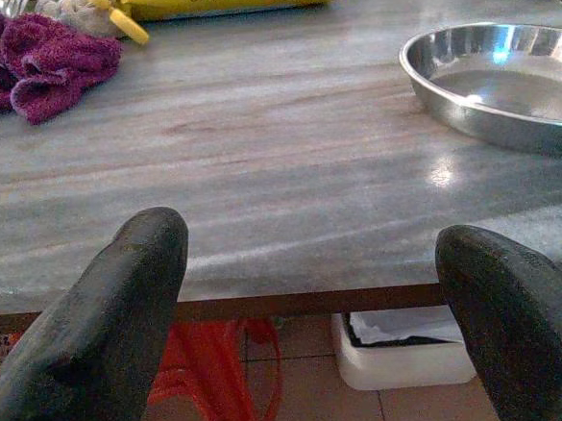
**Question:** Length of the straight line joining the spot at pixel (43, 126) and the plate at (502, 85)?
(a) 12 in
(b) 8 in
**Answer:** (a)

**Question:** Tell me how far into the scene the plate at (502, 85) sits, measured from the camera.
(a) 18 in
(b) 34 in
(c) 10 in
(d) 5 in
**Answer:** (c)

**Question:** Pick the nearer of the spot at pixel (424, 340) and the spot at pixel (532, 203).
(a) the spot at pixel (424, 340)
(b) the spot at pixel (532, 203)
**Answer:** (b)

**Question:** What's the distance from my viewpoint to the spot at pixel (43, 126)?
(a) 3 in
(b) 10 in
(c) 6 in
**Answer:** (b)

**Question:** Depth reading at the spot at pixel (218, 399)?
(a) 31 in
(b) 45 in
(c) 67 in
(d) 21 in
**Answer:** (d)

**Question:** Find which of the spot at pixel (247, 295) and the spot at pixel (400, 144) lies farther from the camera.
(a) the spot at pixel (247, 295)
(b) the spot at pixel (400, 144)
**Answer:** (b)

